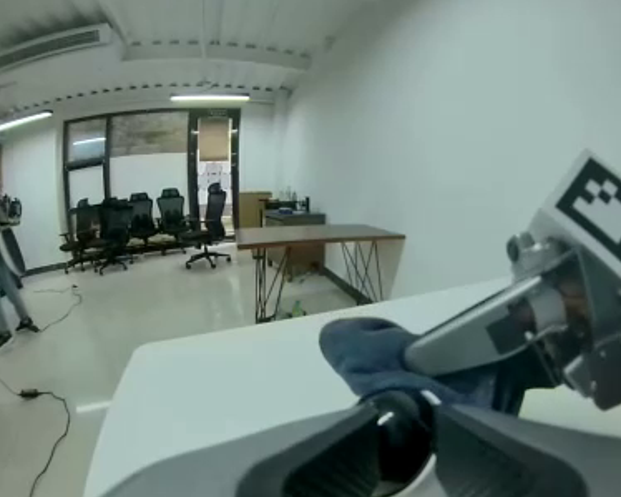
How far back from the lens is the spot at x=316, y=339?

~14.9 inches.

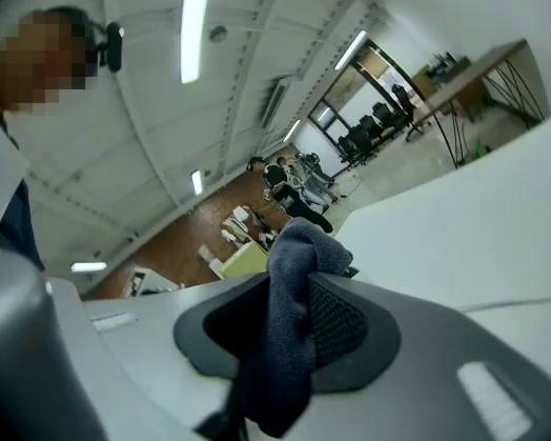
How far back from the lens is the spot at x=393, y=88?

~81.6 inches.

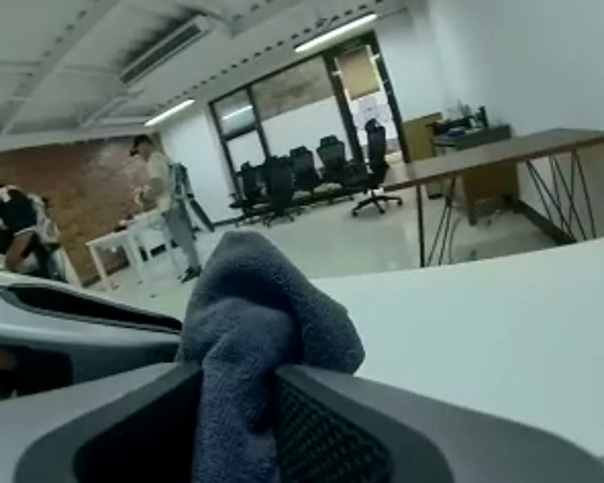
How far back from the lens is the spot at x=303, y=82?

~186.5 inches.

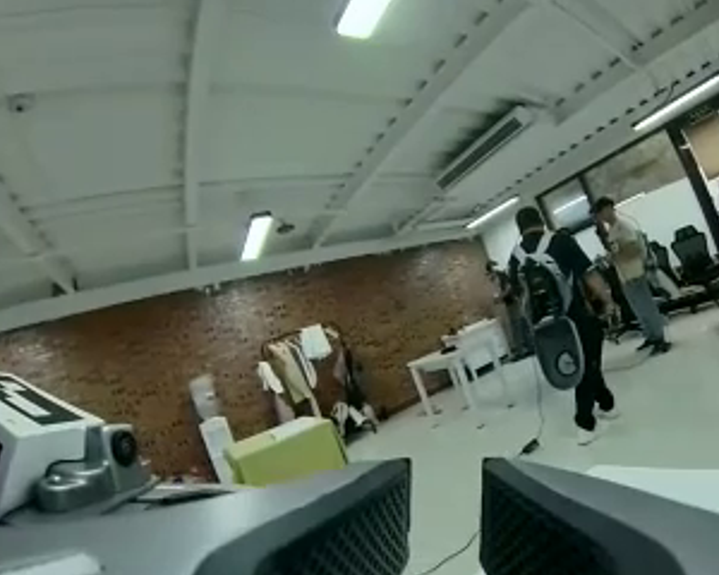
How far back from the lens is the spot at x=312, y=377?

~172.5 inches.

